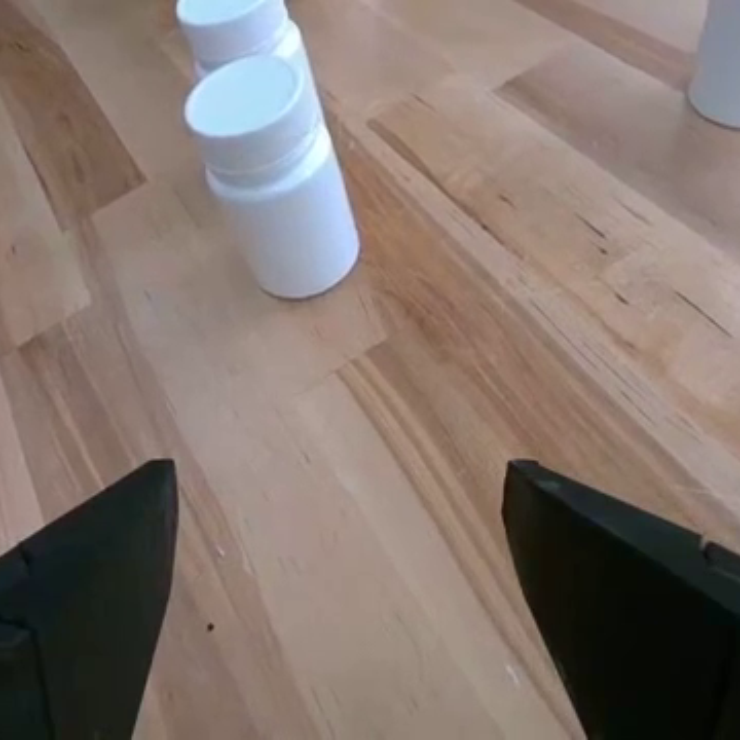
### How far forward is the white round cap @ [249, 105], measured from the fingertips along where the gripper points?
About 9.5cm

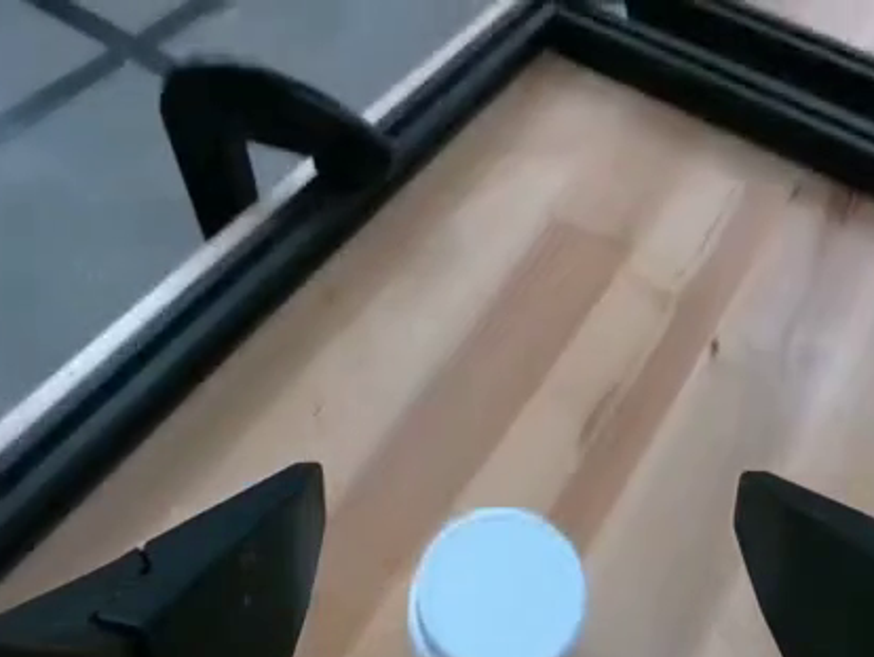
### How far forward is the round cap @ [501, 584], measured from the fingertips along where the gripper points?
About 2.3cm

